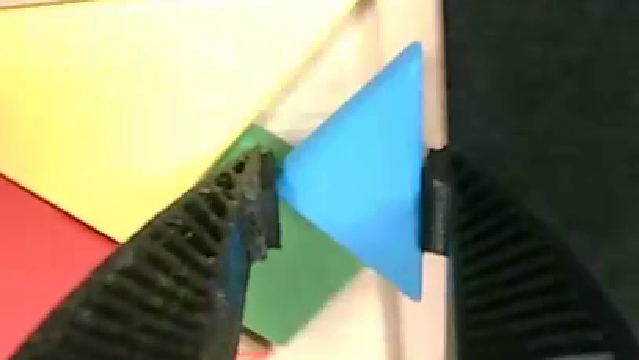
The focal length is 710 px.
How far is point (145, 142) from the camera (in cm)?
13.6
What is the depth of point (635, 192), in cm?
15.9
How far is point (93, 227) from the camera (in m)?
0.145
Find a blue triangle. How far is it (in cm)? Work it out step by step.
Location: (349, 178)
Opposite edges: (283, 168), (421, 171)
Span in pixels = sqrt((421 - 283)**2 + (171 - 168)**2) = 138 px
True span ~ 2.6 cm
Distance from the camera = focal length * true span / span in pixels = 710 * 2.6 / 138 = 13.4 cm
